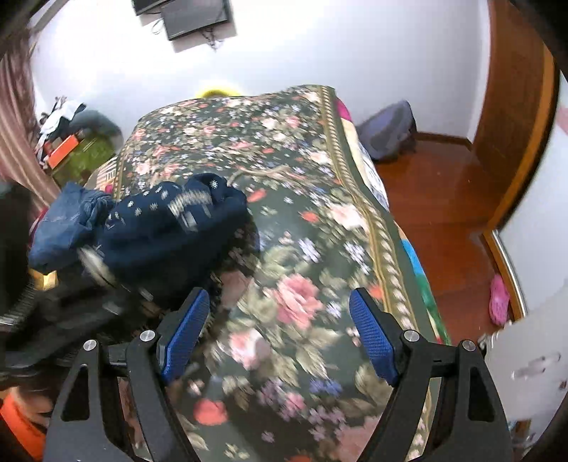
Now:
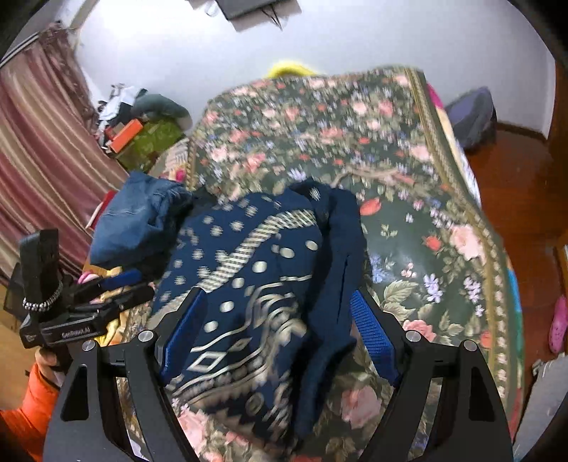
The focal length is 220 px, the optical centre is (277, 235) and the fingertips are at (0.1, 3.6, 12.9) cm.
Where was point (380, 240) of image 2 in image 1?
[261, 217]
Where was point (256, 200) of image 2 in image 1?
[167, 186]
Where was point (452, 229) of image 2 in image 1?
[331, 207]
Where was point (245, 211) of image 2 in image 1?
[159, 194]
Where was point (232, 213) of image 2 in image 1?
[149, 196]
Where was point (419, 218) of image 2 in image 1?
[300, 200]
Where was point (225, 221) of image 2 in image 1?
[144, 204]
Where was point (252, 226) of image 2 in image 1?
[164, 205]
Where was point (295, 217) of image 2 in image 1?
[196, 196]
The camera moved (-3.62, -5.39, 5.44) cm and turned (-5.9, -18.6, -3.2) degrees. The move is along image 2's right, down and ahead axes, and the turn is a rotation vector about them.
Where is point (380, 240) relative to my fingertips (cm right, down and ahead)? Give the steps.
In image 1: (261, 217)
Lens distortion: small
Without the rotation = (261, 217) rotated by (5.9, 18.6, 3.2) degrees = (336, 194)
Parallax in y = 194 - 240 = -46 px
Pixels from centre = 194 - 235 = -41 px
Depth = (focal length × move down - pixels from centre × move ahead) / parallax = (220 × (-5.39) - (-41) × 5.44) / (-46) = (-1185.8 - (-223.04)) / (-46) = -962.76 / (-46) = 20.9 cm
Right of the camera ≈ 10.6 cm
Down from the camera ≈ 0.5 cm
From the fingertips = (right, down, depth) - fingertips = (10.6, 0.5, 20.9) - (0.1, 3.6, 12.9) = (10.5, -3.1, 8.0) cm
Would the fingertips close on that exact spot? no
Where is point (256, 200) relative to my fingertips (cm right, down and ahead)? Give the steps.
In image 1: (167, 186)
Lens distortion: too large to triangulate
Depth by eye ≈ 19.8 cm
Right of the camera = (x - centre x) × depth / focal length = (256 - 277) × 19.8 / 220 = -1.9 cm
Down from the camera = (y - centre y) × depth / focal length = (200 - 235) × 19.8 / 220 = -3.1 cm
From the fingertips = (right, down, depth) - fingertips = (-1.9, -3.1, 19.8) - (0.1, 3.6, 12.9) = (-2.0, -6.7, 6.9) cm
Would the fingertips close on that exact spot? no
